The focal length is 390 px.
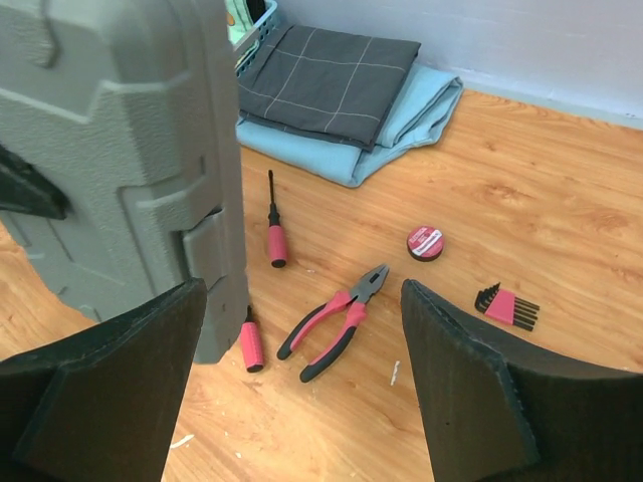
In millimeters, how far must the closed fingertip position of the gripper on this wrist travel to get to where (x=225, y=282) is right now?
54

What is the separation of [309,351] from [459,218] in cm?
24.3

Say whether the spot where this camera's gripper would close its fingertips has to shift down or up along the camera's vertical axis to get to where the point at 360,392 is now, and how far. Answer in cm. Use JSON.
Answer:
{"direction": "down", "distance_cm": 14.4}

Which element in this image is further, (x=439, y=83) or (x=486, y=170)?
(x=439, y=83)

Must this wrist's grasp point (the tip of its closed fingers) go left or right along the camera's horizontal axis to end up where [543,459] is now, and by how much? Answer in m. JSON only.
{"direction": "right", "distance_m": 0.042}

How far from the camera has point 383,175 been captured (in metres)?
0.534

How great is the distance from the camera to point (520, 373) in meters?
0.064

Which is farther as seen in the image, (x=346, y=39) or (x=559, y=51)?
(x=346, y=39)

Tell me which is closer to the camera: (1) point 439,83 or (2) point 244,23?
(1) point 439,83

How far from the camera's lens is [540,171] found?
19.16 inches

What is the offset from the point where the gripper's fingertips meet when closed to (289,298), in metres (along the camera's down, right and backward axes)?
(0.054, -0.029, -0.331)

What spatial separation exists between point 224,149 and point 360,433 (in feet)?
1.152

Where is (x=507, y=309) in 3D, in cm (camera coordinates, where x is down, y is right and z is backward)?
(7.6, 20.2, -41.5)

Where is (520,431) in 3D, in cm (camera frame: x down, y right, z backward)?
(3.2, 3.3, -6.3)

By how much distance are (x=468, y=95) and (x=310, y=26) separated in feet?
0.955

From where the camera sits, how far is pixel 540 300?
41.7 cm

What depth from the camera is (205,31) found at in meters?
0.109

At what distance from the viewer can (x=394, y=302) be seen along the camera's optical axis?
1.478 feet

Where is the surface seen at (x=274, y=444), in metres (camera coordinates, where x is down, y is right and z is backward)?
(0.216, -0.046, -0.408)

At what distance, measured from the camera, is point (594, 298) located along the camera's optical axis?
1.332 ft

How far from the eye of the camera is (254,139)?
1.889ft

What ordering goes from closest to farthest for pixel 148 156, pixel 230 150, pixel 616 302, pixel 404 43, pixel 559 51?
pixel 148 156
pixel 230 150
pixel 616 302
pixel 559 51
pixel 404 43

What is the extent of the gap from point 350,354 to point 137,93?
0.381m

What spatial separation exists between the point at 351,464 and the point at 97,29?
41.0 centimetres

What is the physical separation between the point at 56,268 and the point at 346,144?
39.9 cm

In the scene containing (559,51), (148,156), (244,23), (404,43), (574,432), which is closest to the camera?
(574,432)

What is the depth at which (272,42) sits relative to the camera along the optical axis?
2.015 feet
